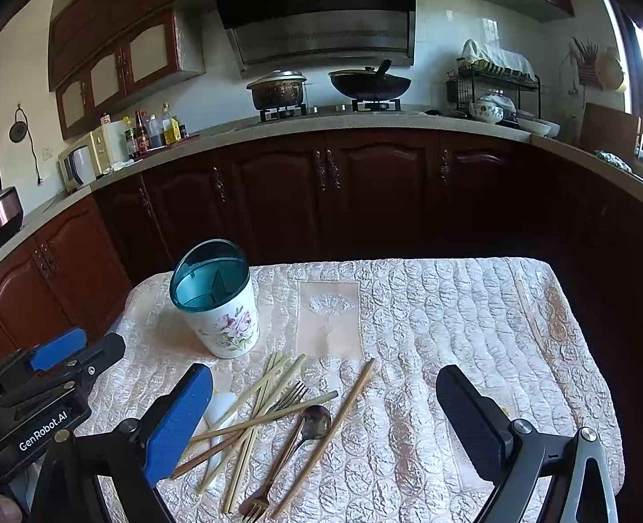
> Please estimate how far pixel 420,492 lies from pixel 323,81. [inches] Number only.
61.6
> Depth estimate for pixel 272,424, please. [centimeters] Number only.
28.4
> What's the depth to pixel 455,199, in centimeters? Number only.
93.6
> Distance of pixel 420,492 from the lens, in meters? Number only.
0.188
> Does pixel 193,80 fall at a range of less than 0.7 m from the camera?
No.
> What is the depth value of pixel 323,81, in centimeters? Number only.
121.8
